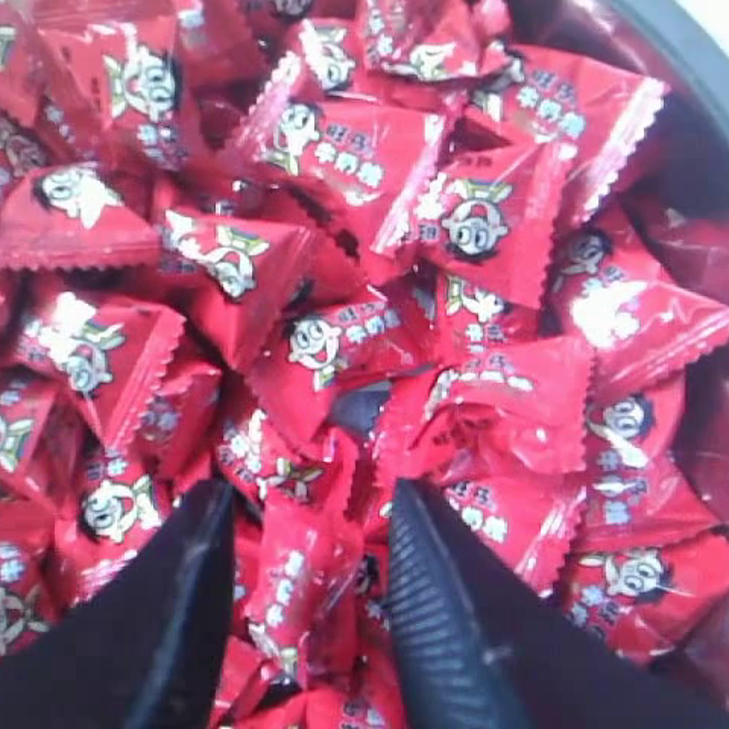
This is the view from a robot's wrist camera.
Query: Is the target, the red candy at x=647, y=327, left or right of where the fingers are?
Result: It's right for the red candy at x=647, y=327.
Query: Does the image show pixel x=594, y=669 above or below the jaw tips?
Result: In the image, pixel x=594, y=669 is below the jaw tips.
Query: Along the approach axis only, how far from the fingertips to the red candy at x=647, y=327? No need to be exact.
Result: It's 0.03m.
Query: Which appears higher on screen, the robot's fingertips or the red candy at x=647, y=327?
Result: The red candy at x=647, y=327 is higher in the shot.
